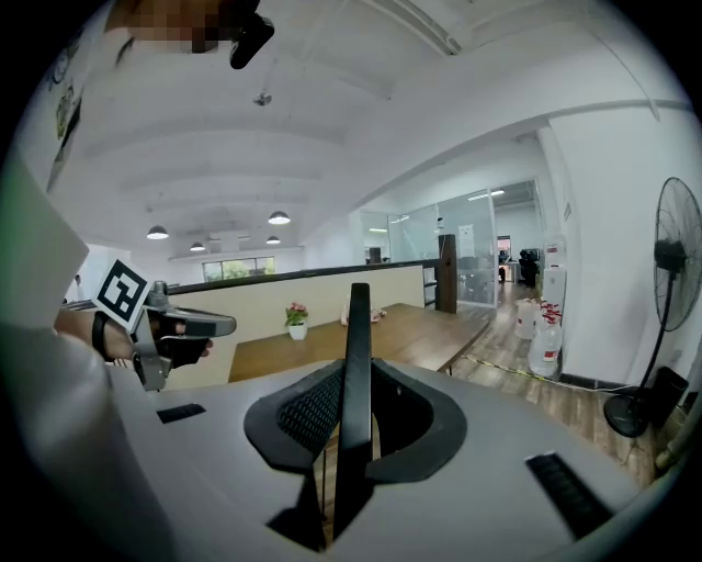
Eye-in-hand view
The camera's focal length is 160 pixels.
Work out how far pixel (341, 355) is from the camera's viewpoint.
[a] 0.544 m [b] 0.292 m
a
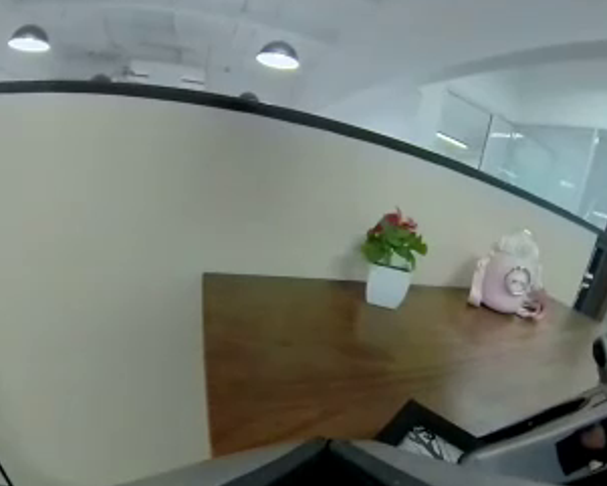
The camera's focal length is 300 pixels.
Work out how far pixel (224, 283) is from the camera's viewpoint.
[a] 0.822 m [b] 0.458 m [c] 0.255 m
b
